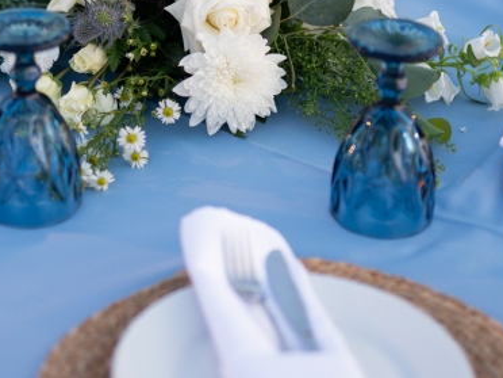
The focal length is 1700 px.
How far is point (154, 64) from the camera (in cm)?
146.1
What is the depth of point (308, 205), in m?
1.354
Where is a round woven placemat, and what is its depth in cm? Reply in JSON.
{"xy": [448, 310], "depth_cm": 121.7}
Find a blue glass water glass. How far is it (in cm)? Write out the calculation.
Position in the image: (29, 130)
Opposite edges: (23, 8), (31, 225)
Size in pixels = sqrt((31 - 23)^2 + (225 - 8)^2) = 217 px
True size: about 16.4 cm
Depth = focal length * true size / size in pixels = 1700 * 16.4 / 217 = 128.5 cm
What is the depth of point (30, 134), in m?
1.277
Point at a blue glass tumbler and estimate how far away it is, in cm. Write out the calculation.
Position in the image: (386, 141)
Opposite edges: (377, 236), (396, 19)
Size in pixels = sqrt((396 - 377)^2 + (236 - 19)^2) = 218 px
True size: about 16.4 cm
Depth = focal length * true size / size in pixels = 1700 * 16.4 / 218 = 127.9 cm
